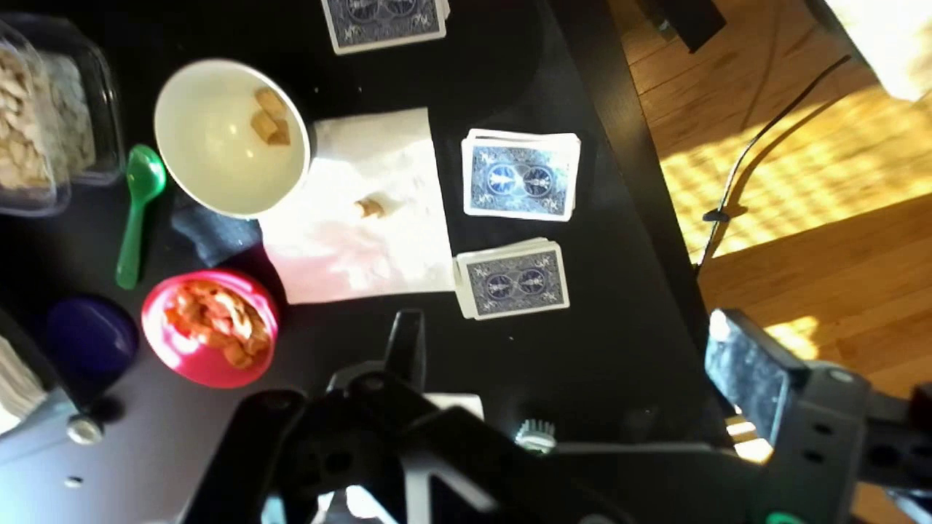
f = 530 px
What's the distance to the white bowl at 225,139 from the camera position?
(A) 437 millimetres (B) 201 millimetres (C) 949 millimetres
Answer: (A)
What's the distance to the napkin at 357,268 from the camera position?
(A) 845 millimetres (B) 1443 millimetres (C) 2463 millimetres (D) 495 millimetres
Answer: (D)
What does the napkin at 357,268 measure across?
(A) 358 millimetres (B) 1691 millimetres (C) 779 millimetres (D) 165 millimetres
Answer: (D)
